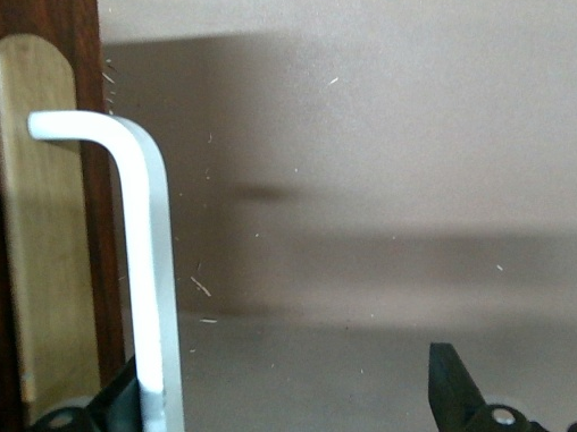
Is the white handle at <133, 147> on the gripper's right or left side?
left
